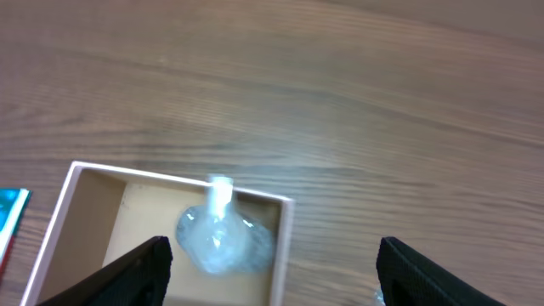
Measured left/right from the fingertips, the box at (x=121, y=204) sits eighteen centimetres left.
The distance between the lens and the box at (x=121, y=204) is thirty-two centimetres.
